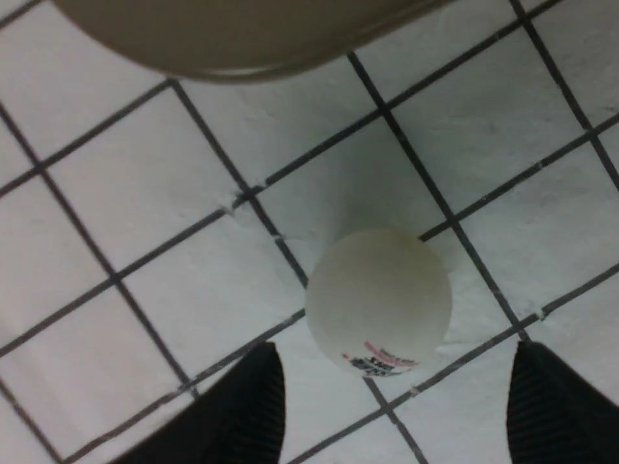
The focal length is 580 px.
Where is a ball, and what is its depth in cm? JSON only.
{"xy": [378, 290], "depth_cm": 14.7}
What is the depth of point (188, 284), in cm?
18.2
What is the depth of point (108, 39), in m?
0.093
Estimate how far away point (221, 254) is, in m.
0.181
